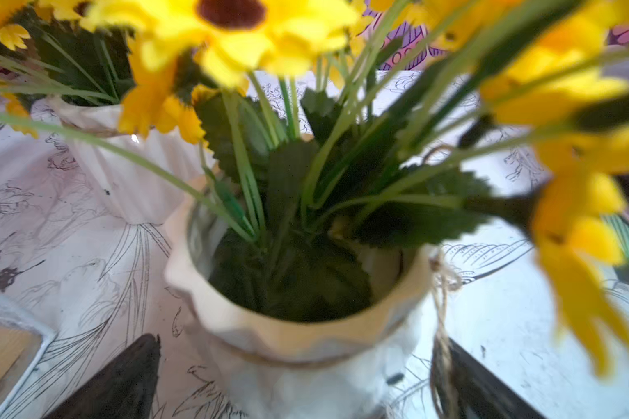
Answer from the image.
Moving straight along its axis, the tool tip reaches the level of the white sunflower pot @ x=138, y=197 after 0.098 m.
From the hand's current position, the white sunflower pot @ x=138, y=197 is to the left.
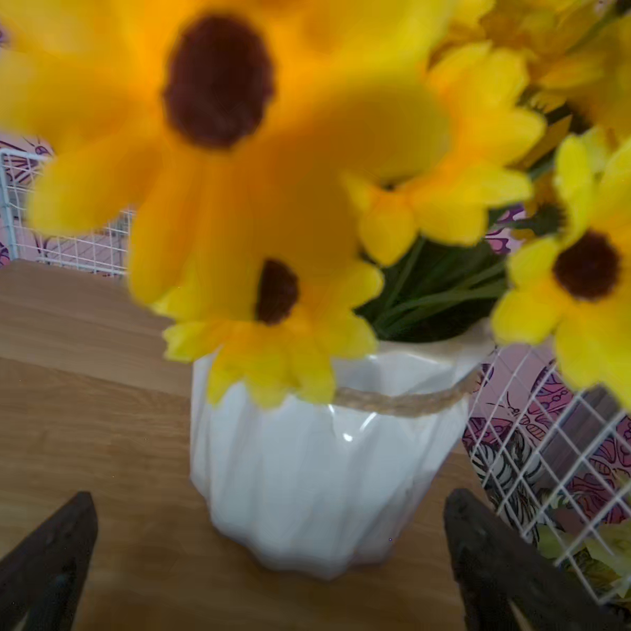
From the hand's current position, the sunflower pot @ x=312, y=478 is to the right.
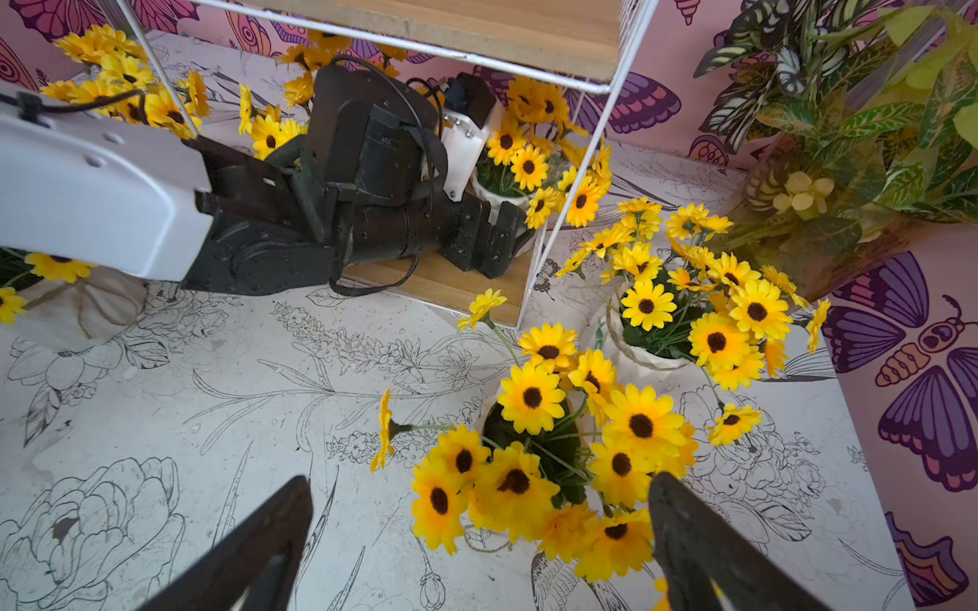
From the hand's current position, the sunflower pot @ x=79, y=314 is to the left.
